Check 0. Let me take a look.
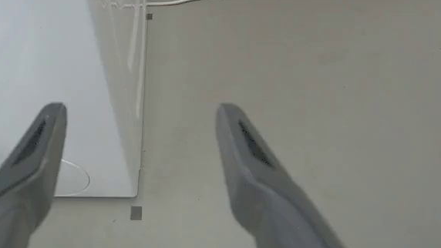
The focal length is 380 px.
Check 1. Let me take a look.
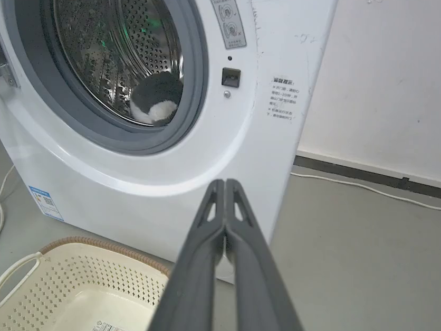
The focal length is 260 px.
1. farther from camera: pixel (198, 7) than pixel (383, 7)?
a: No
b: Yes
a
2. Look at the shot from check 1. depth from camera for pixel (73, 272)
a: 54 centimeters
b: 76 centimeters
a
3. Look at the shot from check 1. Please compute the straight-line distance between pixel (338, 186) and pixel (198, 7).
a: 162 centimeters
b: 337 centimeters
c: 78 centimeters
c
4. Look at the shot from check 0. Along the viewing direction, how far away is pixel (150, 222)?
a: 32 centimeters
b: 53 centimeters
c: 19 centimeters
b
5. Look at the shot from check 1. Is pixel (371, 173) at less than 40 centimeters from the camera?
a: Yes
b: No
b
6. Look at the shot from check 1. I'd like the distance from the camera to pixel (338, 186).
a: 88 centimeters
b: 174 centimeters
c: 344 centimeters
a
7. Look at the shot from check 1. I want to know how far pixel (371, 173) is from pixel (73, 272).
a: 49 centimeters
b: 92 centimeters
b
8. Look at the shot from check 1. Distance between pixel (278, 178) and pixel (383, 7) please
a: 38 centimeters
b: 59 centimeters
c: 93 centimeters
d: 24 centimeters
b
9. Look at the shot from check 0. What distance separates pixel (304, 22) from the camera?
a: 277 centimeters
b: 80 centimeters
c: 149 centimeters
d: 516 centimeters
b
